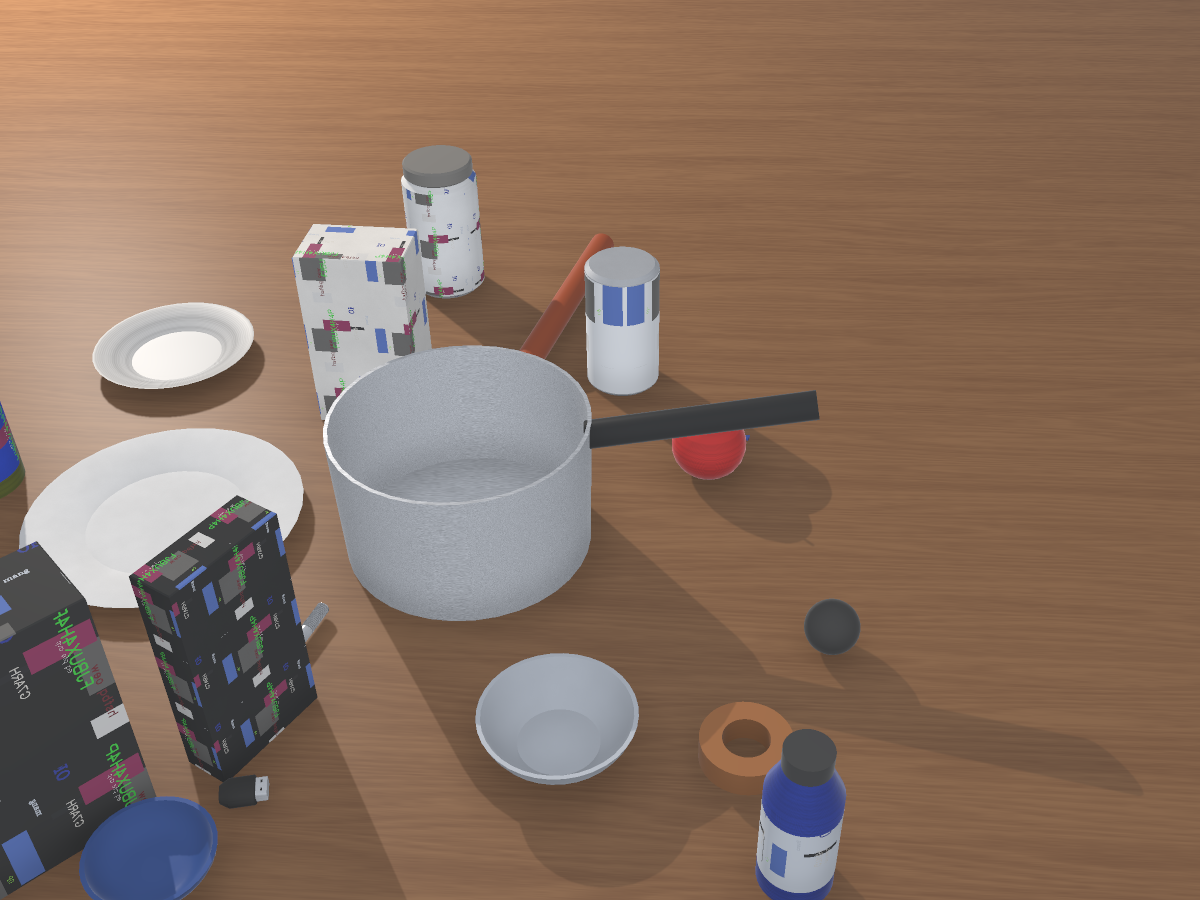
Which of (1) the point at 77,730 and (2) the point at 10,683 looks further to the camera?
(1) the point at 77,730

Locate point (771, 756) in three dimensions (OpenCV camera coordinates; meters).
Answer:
(0.111, 0.198, 0.844)

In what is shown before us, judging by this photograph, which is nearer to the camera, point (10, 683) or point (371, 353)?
point (10, 683)

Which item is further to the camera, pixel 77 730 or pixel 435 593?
pixel 435 593

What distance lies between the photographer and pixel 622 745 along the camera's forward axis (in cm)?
84.6

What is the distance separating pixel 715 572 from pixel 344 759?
31.3cm

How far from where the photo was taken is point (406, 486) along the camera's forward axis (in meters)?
1.09

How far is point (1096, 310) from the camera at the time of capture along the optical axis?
1297 mm

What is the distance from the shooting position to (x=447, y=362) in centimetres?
106.1

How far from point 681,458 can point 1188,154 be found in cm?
88.3

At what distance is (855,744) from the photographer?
34.43 inches

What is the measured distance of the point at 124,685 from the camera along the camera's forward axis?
3.044ft

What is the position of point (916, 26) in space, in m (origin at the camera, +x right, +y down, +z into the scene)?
(0.464, -0.621, 1.920)

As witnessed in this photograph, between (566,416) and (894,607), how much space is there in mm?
293

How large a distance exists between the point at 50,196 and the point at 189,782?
0.93m

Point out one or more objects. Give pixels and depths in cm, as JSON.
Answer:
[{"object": "plate", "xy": [173, 345], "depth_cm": 126.9}, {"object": "can", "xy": [622, 320], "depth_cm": 114.1}]

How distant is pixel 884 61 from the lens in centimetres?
181.6

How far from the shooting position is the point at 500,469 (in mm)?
1108
